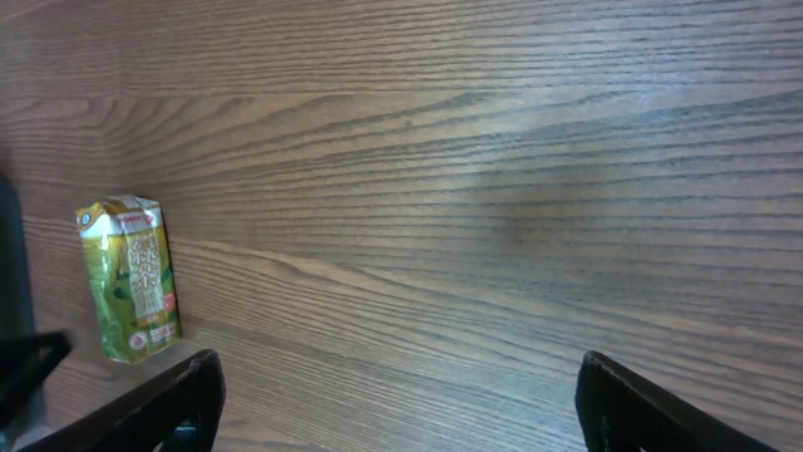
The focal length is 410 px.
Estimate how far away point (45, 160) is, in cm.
42.0
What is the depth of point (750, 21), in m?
0.189
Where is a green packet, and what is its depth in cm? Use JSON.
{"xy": [121, 227], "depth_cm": 32.4}
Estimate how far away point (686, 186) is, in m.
0.209
